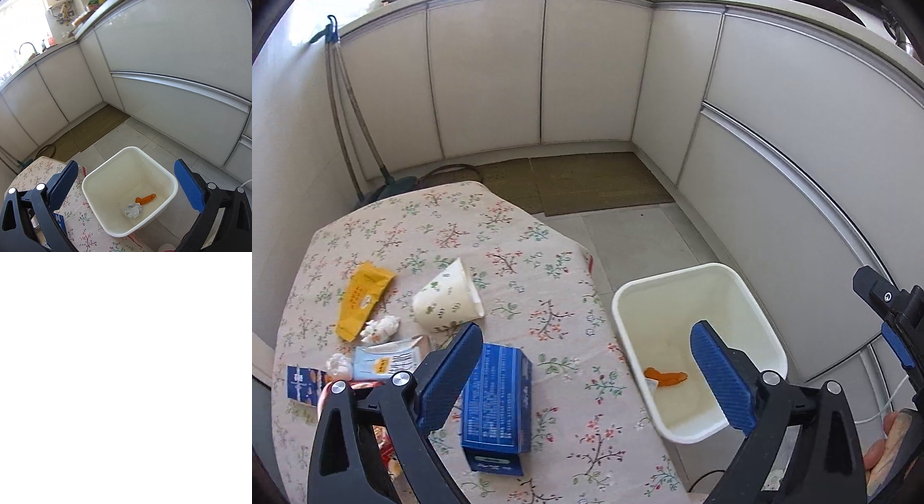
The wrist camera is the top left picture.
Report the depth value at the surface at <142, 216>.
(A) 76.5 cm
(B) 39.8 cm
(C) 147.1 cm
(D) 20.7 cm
B

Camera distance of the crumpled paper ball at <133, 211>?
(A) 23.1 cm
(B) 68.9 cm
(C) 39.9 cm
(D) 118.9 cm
C

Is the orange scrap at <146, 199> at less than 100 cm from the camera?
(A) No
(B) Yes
B

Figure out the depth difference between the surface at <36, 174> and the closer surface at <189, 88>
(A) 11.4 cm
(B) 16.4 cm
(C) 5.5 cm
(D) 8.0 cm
D

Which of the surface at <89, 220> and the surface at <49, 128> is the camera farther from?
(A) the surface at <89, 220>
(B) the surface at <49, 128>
B

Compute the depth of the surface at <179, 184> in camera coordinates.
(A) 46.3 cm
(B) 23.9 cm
A

